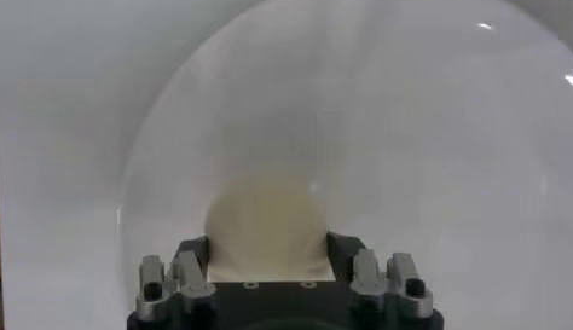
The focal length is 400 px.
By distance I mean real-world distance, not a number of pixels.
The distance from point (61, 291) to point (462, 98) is 0.282 meters.
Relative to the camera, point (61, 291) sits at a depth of 0.250 meters.
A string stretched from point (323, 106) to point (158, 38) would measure 0.108 meters.
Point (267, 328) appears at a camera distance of 0.134 meters.
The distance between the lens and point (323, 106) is 0.240 meters.
